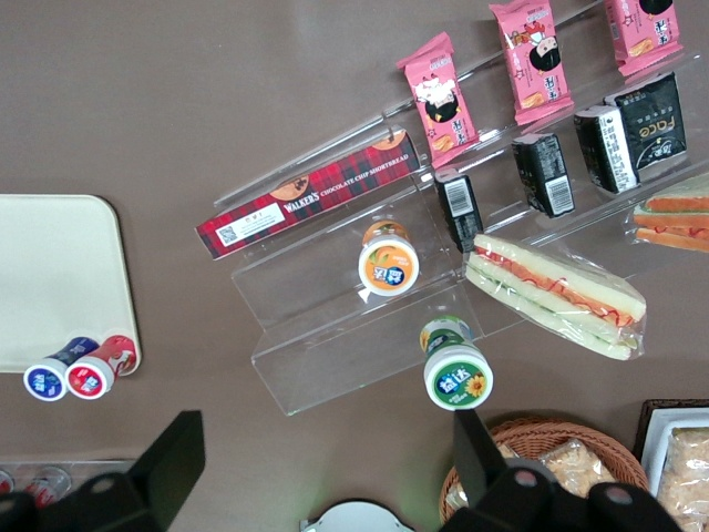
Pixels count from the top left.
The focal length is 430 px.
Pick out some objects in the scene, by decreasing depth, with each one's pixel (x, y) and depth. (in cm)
- brown wicker basket: [530, 438], 60.4 cm
- packaged sandwich: [576, 468], 59.8 cm
- white tray: [63, 276], 59.0 cm
- white tray: [663, 422], 57.4 cm
- white bottle red cap: [93, 375], 54.1 cm
- clear acrylic display rack: [325, 337], 45.3 cm
- pink snack packet: [430, 72], 43.0 cm
- red plaid cookie box: [362, 171], 42.1 cm
- pink snack packet: [532, 54], 42.0 cm
- pink snack packet: [645, 32], 41.2 cm
- black snack box: [456, 197], 39.1 cm
- white bottle orange cap: [389, 265], 38.6 cm
- black snack box: [651, 113], 38.1 cm
- black snack box: [540, 161], 37.7 cm
- black snack box: [599, 130], 36.8 cm
- white bottle green cap: [456, 377], 34.9 cm
- packaged sandwich: [677, 216], 34.7 cm
- packaged sandwich: [575, 299], 33.0 cm

